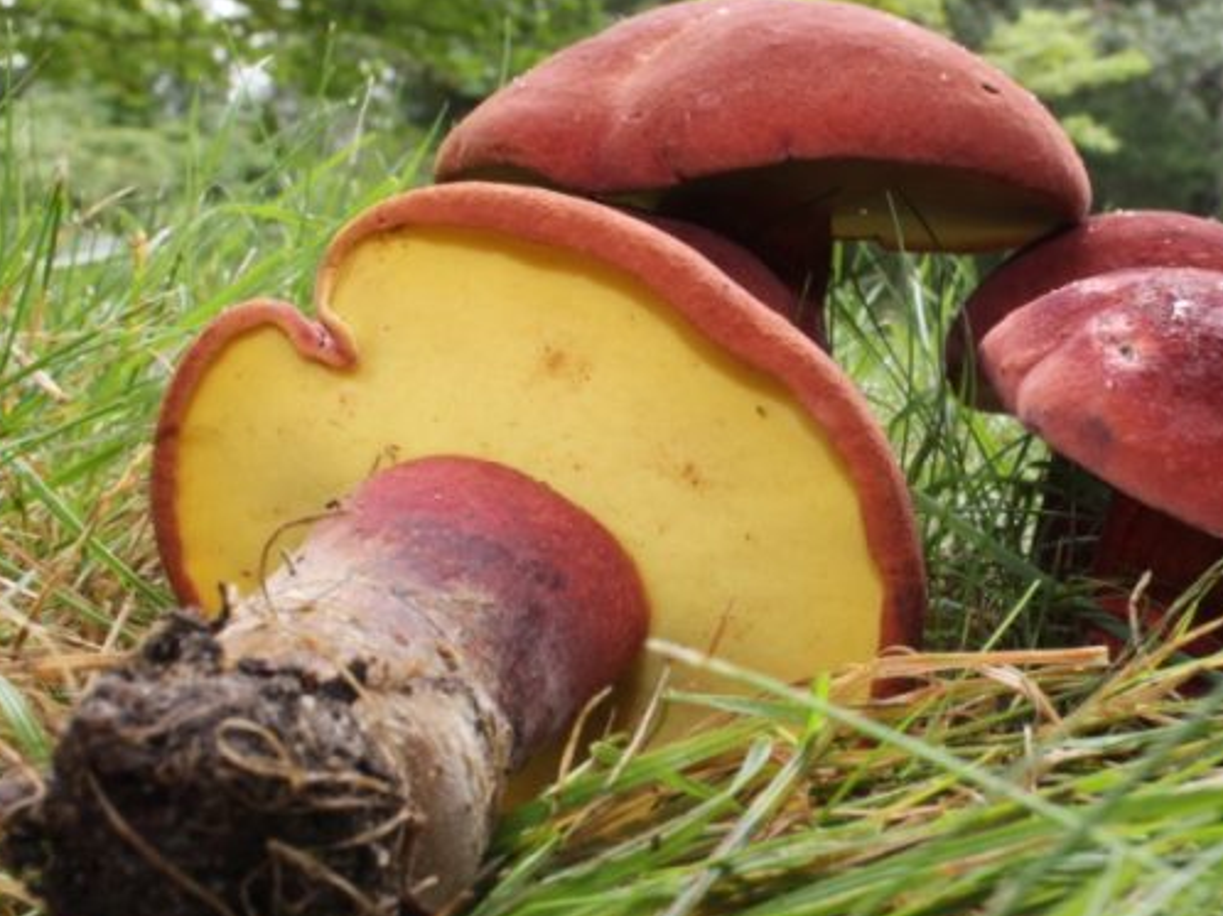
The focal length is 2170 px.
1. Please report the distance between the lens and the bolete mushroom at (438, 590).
24.8 centimeters
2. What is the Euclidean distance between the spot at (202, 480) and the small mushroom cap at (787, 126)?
9.3 centimeters
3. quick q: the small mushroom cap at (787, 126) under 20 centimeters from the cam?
nope
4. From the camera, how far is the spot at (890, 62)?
30.8 centimeters
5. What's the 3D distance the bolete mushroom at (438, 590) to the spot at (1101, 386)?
8.5 centimeters
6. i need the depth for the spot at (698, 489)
26.9 centimeters
